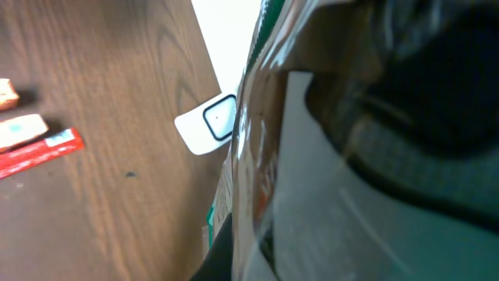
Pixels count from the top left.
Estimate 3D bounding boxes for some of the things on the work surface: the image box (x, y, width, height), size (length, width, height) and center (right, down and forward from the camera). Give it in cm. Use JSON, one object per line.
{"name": "white plastic device", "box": [175, 94, 61, 61], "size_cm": [10.2, 8.7, 8.3], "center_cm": [-8.3, -3.3, 51.7]}

